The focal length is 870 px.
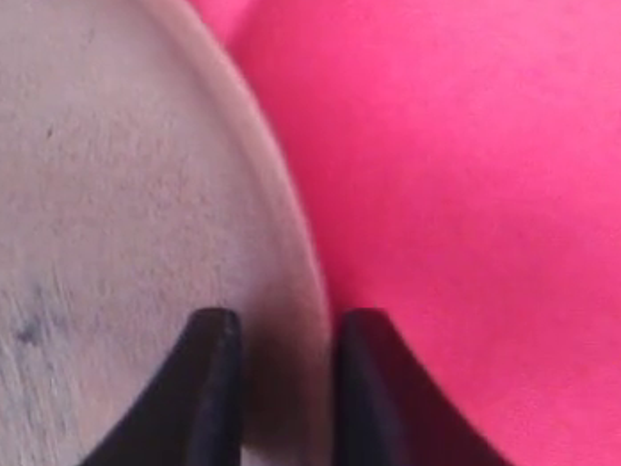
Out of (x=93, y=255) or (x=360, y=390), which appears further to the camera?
(x=93, y=255)

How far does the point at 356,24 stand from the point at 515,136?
27mm

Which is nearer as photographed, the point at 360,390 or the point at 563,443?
the point at 360,390

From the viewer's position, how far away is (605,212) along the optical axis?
4.45 inches

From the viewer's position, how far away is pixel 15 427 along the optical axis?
0.473ft

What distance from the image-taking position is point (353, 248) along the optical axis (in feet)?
0.416

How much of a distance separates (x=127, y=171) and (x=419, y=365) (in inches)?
1.97

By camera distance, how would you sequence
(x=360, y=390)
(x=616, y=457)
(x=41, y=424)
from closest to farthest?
1. (x=360, y=390)
2. (x=616, y=457)
3. (x=41, y=424)

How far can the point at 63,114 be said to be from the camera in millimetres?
126

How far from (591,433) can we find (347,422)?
0.118 ft

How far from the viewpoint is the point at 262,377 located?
0.392ft

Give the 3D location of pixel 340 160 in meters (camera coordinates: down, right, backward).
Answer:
(-0.010, 0.004, -0.125)

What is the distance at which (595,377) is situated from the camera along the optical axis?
0.388ft

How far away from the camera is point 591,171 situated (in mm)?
113

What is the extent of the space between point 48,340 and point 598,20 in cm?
9.2

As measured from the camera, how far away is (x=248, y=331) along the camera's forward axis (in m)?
0.120

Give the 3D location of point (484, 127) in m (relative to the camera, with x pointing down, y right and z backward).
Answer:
(-0.014, 0.023, -0.117)

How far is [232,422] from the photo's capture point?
10.2 cm

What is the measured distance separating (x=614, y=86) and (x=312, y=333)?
49 mm

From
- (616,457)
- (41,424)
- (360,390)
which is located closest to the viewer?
(360,390)

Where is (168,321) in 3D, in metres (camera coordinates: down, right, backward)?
(0.012, -0.020, -0.126)
